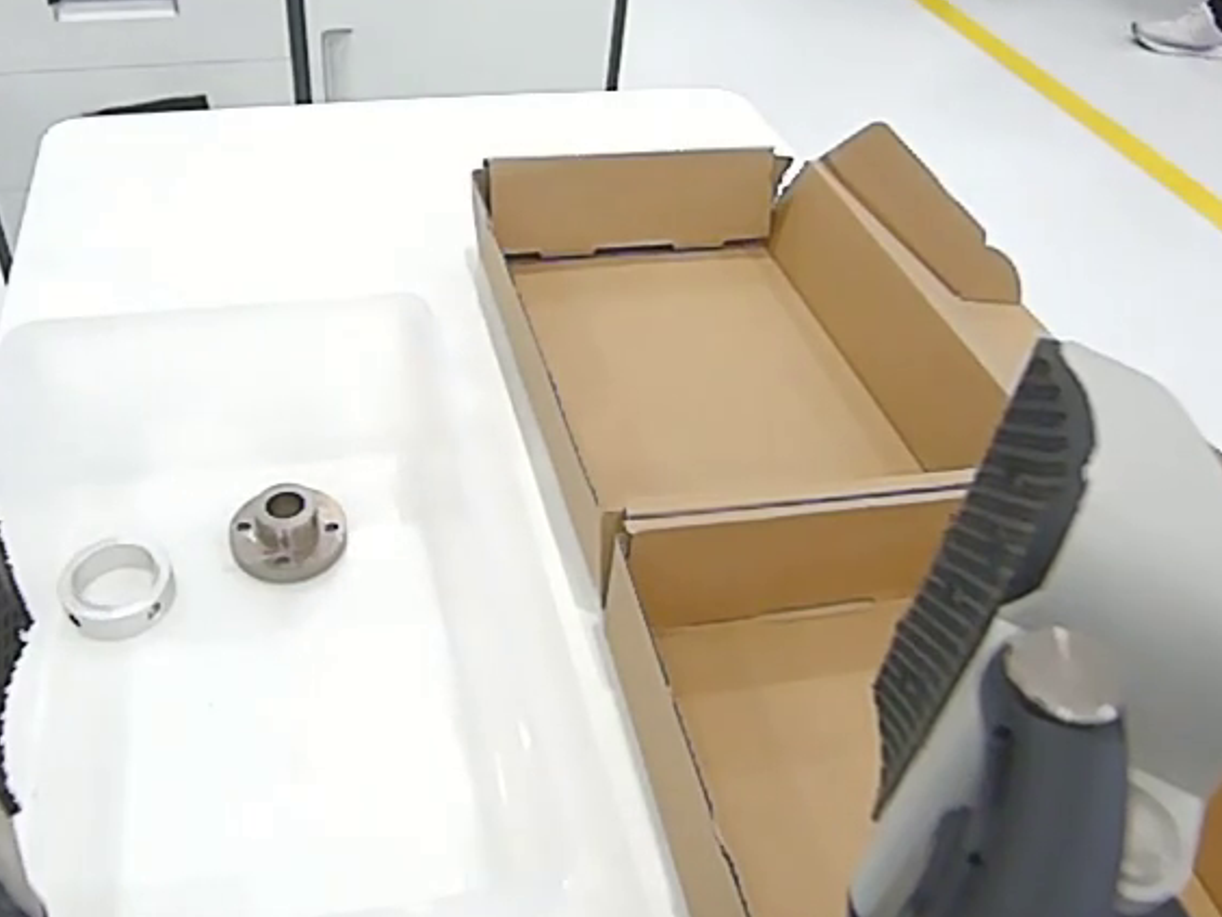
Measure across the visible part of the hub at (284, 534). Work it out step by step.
Actual span ≈ 5.5 cm
Endpoints: (230, 534), (347, 534)
Apparent span = 347 − 230 = 117 px
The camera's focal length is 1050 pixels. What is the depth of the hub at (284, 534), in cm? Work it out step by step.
Depth = focal length × actual span ÷ apparent span = 1050 × 5.5 ÷ 117 = 49.4 cm
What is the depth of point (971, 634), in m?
0.088
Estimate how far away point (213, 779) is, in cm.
41.5
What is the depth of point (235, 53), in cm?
113.6
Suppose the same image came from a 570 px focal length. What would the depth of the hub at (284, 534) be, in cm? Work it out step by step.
Depth = focal length × actual span ÷ apparent span = 570 × 5.5 ÷ 117 = 26.8 cm
